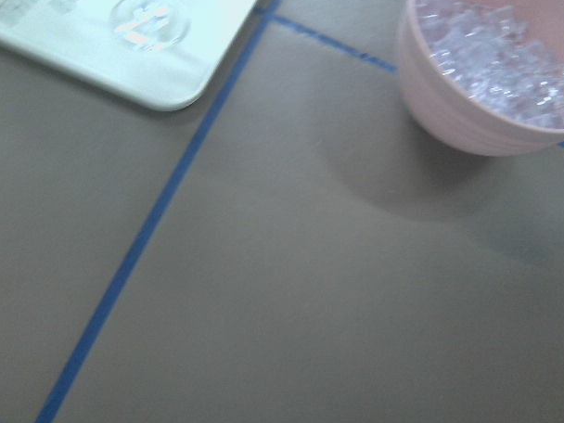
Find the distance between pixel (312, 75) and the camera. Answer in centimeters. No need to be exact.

43

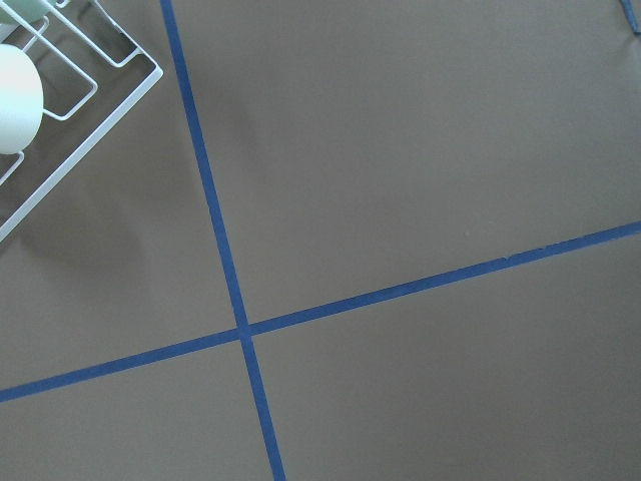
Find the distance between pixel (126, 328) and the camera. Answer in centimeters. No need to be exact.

40

